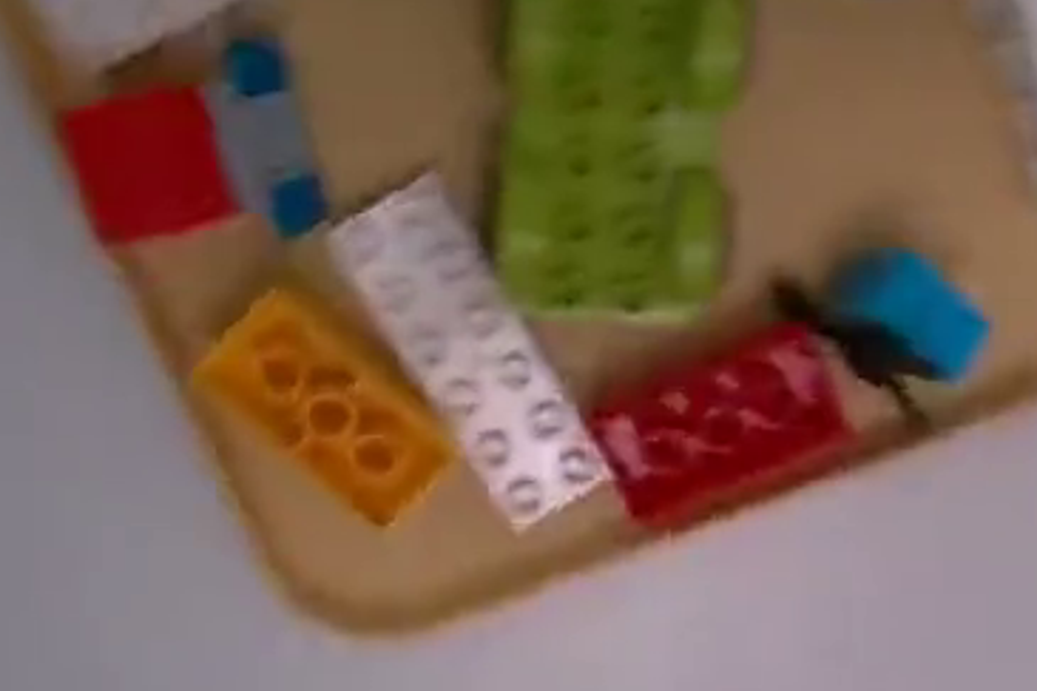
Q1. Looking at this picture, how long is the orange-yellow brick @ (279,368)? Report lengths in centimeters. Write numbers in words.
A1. Six centimetres

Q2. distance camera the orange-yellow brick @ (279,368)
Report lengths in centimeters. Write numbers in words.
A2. Twenty-eight centimetres

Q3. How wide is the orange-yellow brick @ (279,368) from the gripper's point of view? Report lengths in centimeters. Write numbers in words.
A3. Three centimetres

